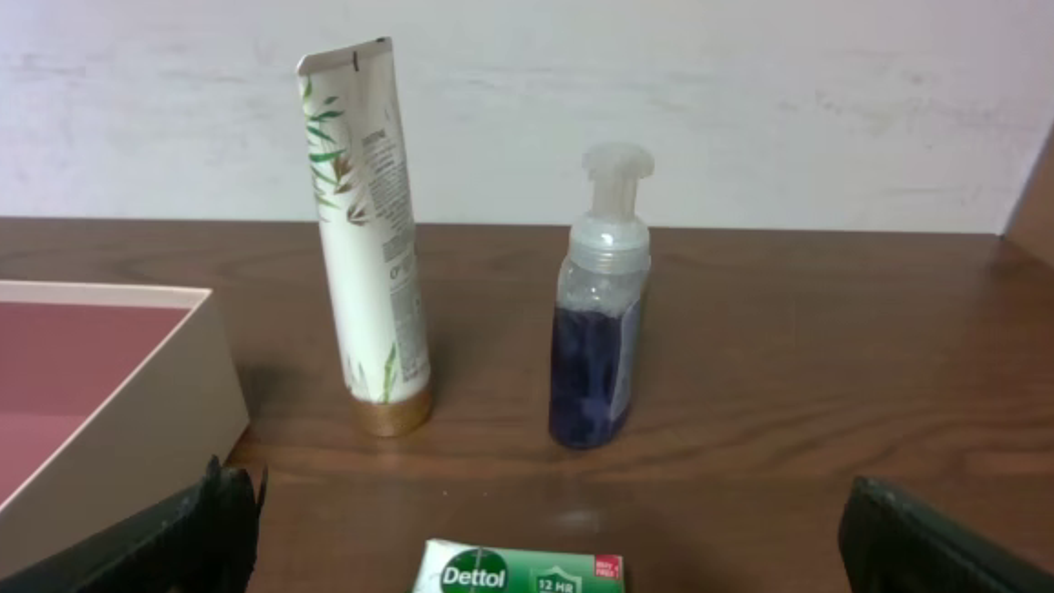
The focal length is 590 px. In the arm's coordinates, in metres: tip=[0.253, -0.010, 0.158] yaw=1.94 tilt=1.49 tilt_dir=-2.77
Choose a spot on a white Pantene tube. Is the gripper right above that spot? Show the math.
White Pantene tube: at (347, 75)
Spot straight below the gripper: below the image
Gap right in the image ~ -0.086 m
Gap up in the image ~ 0.196 m
Image right, in the arm's axes = (cos(yaw), sin(yaw)) = (cos(1.94), sin(1.94)) = (-0.361, 0.933)
Image up, in the arm's axes = (-sin(yaw), cos(yaw)) = (-0.933, -0.361)
Move = gap right * image right + gap up * image up = -0.086 * (-0.361, 0.933) + 0.196 * (-0.933, -0.361) = (-0.152, -0.151) m
Goal = tip + move = (0.253, -0.010) + (-0.152, -0.151) = (0.101, -0.161) m
Distance to move = sqrt((-0.152)**2 + (-0.151)**2) = 0.214 m
Lined up (within 0.02 m)? 0.214 >= 0.02, so no
